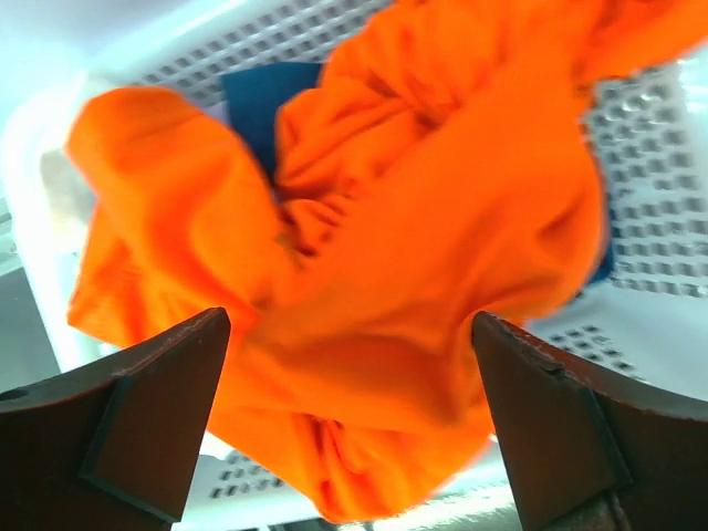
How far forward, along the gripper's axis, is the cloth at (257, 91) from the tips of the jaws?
about 5.2 inches
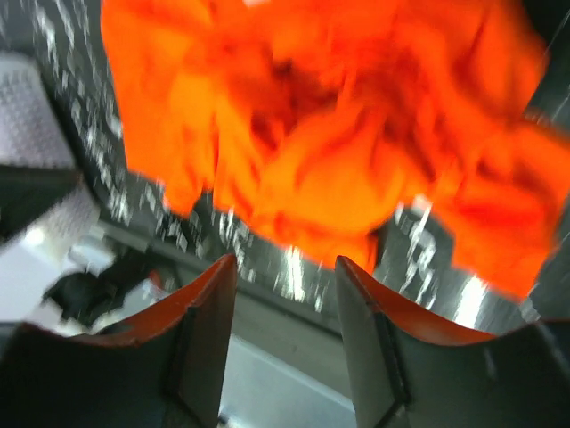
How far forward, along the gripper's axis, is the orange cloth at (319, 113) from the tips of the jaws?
about 4.2 inches
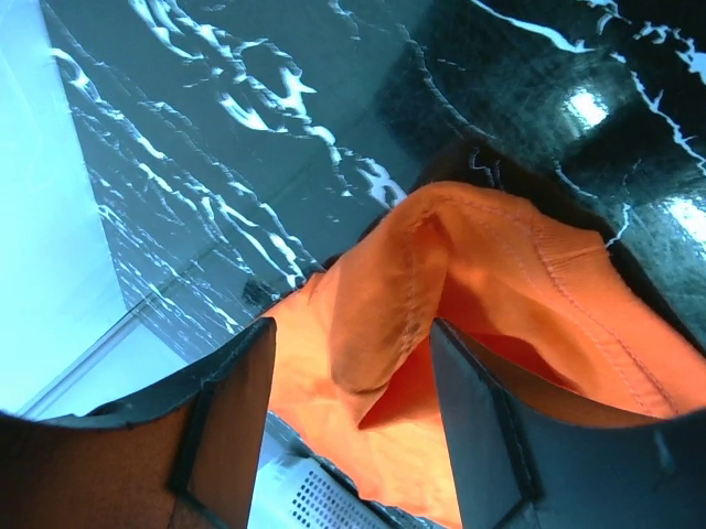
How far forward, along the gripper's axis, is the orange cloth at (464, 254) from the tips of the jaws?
about 0.8 inches
